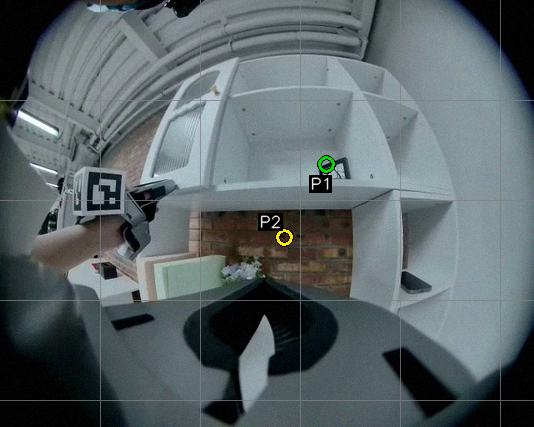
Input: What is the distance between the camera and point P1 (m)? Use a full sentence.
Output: Judging by eye, point P1 is 0.433 m from the camera.
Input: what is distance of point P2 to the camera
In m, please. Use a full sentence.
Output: The range from the camera to point P2 is 0.510 m.
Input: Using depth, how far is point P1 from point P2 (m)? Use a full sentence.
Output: A straight line from point P1 to point P2 would be 0.331 m long.
